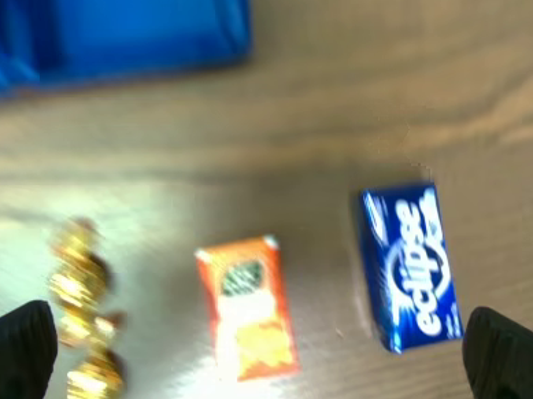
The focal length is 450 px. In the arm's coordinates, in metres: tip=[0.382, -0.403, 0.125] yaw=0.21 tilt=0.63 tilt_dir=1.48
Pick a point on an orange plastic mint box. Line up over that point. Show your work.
Orange plastic mint box: pixel (239, 265)
Going straight down, the gripper lands at: (215, 276)
Gap right in the picture ≈ 0.011 m
Gap up in the picture ≈ 0.005 m
Picture right, in the arm's axes = (cos(yaw), sin(yaw)) = (cos(0.21), sin(0.21)) = (0.978, 0.208)
Picture up, in the arm's axes = (-sin(yaw), cos(yaw)) = (-0.208, 0.978)
Move = gap right · picture right + gap up · picture up = 0.011 · (0.978, 0.208) + 0.005 · (-0.208, 0.978) = (0.010, 0.007) m
New position = tip + move = (0.382, -0.403) + (0.010, 0.007) = (0.392, -0.396) m
Length of the move = √(0.010² + 0.007²) = 0.012 m
Lined up already (within 0.02 m)? 0.012 < 0.02, so yes
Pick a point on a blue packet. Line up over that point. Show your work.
Blue packet: pixel (413, 298)
Going straight down, the gripper lands at: (215, 276)
Gap right in the picture ≈ 0.094 m
Gap up in the picture ≈ -0.009 m
Picture right, in the arm's axes = (cos(yaw), sin(yaw)) = (cos(0.21), sin(0.21)) = (0.978, 0.208)
Picture up, in the arm's axes = (-sin(yaw), cos(yaw)) = (-0.208, 0.978)
Move = gap right · picture right + gap up · picture up = 0.094 · (0.978, 0.208) + (-0.009) · (-0.208, 0.978) = (0.094, 0.011) m
New position = tip + move = (0.382, -0.403) + (0.094, 0.011) = (0.476, -0.392) m
Length of the move = √(0.094² + 0.011²) = 0.095 m
Lined up already (within 0.02 m)? 0.095 ≥ 0.02, so no
